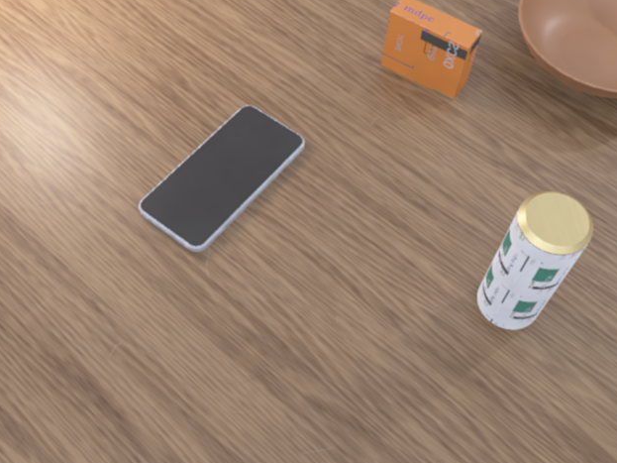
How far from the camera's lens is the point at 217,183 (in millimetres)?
684

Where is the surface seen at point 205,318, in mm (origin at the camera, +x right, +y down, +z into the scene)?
(-87, 73, 621)

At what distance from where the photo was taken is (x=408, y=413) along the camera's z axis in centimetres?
58.3

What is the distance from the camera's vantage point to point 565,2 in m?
0.817

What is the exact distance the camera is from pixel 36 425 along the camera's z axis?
1.863 feet

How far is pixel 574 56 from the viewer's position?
0.792 meters

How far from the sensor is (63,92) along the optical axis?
29.41 inches

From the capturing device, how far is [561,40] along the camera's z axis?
803 millimetres

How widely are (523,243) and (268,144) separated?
0.280m

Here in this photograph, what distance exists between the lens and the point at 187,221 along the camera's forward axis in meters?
0.661

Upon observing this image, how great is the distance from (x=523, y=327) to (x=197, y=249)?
0.286 m

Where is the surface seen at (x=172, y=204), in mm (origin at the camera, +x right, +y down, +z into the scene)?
(-123, -24, 670)

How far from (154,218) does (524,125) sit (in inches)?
14.76

